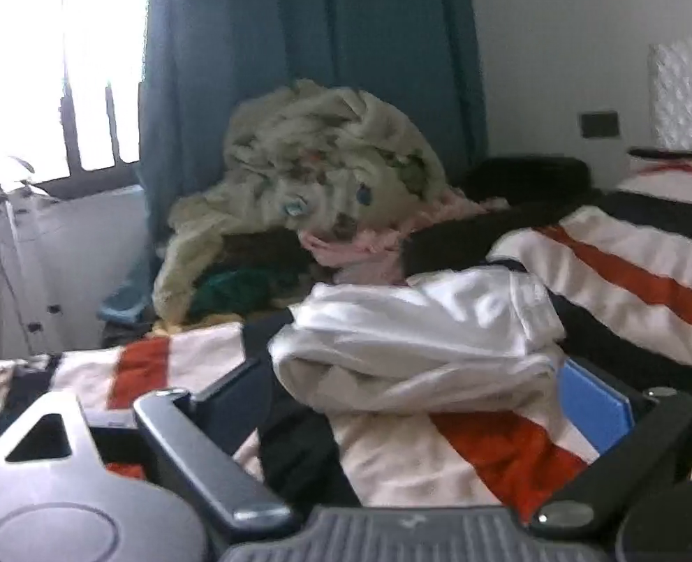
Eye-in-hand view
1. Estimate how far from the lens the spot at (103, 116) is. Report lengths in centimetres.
179.4 centimetres
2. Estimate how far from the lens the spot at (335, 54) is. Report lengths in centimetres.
184.4 centimetres
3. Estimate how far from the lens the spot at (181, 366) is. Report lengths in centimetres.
70.0 centimetres
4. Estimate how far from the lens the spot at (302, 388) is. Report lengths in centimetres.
53.5 centimetres
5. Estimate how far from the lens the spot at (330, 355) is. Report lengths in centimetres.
52.3 centimetres
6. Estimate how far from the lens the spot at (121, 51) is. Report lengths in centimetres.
174.4 centimetres
